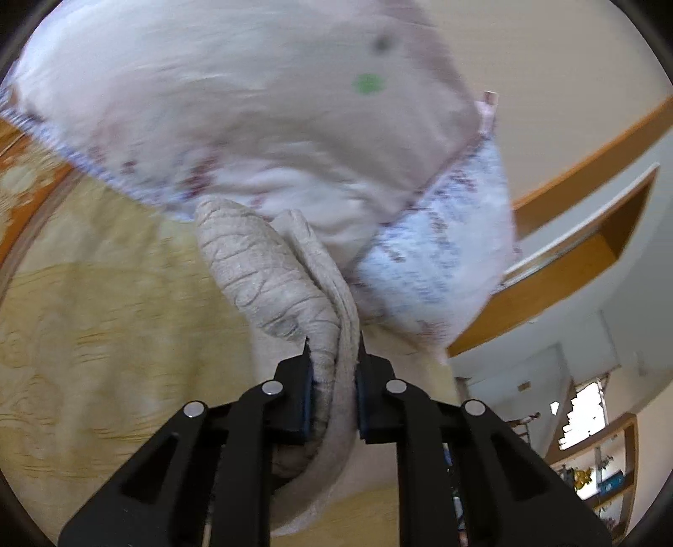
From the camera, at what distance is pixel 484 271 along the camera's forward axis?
0.459 meters

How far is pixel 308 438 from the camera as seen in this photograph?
0.065 metres

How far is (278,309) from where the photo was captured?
0.380 feet

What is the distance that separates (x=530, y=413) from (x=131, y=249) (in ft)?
19.235

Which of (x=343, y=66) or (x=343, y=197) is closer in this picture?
(x=343, y=66)

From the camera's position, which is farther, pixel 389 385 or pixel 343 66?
pixel 343 66

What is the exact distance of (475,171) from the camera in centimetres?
35.9

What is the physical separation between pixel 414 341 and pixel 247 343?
1.257 feet

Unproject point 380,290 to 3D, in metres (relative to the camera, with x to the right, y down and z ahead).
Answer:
(0.067, 0.024, 0.373)

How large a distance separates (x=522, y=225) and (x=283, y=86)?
0.704 metres

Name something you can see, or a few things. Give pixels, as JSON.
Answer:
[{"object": "sweater", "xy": [269, 269]}, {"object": "wooden shelf", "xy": [581, 253]}]

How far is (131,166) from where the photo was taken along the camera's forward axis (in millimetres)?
153

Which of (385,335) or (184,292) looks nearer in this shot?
(184,292)

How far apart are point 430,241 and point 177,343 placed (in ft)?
1.151

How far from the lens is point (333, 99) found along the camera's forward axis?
0.174 meters

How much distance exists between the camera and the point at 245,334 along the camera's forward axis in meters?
0.220

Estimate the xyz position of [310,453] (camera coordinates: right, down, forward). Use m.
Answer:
(-0.009, 0.064, 0.076)

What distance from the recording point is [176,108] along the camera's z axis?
0.130 m
